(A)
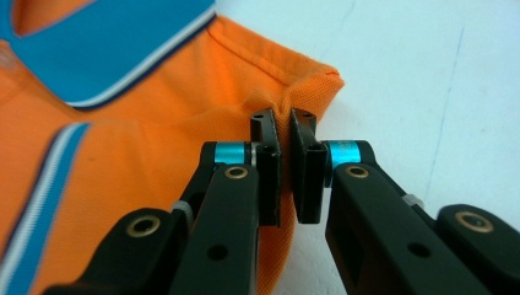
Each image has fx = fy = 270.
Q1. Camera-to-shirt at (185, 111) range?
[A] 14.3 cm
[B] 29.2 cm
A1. [A] 14.3 cm

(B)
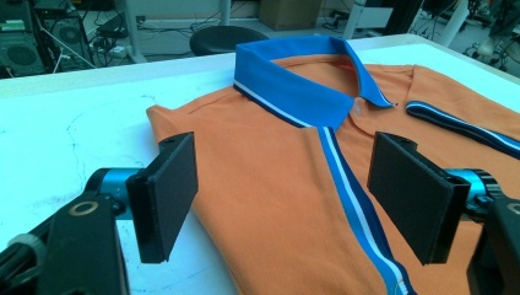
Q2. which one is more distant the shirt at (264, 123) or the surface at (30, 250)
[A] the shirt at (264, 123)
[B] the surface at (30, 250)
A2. [A] the shirt at (264, 123)

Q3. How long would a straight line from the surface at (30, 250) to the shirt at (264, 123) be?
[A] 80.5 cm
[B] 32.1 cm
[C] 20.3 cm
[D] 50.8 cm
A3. [C] 20.3 cm

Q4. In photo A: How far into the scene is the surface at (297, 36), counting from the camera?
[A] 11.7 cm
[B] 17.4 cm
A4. [B] 17.4 cm

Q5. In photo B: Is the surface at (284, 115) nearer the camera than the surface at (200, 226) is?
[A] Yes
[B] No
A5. [B] No

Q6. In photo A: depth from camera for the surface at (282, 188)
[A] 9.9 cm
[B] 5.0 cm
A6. [A] 9.9 cm

